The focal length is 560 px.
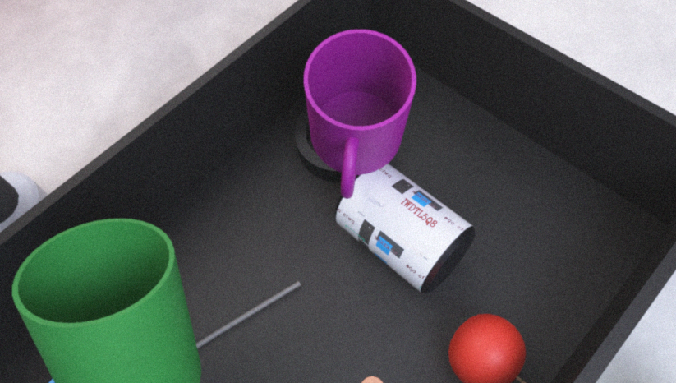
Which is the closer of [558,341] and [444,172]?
[558,341]

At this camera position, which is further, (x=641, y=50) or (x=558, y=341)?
(x=641, y=50)

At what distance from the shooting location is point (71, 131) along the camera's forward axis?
0.641 m

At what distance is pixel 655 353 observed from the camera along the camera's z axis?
480mm

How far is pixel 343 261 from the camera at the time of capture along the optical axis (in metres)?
0.537

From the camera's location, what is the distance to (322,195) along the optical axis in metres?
0.574

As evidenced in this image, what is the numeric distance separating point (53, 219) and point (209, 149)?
162 mm

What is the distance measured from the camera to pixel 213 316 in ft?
1.703

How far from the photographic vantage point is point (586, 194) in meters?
0.554

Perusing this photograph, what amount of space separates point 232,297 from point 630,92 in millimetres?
396

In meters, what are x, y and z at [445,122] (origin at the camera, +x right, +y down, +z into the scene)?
(0.117, -0.076, 0.608)

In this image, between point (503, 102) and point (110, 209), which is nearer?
point (110, 209)

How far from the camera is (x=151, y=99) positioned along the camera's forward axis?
0.656m

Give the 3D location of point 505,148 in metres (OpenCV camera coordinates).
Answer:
(0.176, -0.045, 0.587)

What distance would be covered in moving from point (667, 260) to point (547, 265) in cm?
13.3

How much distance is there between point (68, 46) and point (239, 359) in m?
0.470

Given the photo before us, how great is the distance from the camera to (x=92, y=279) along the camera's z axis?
1.258 ft
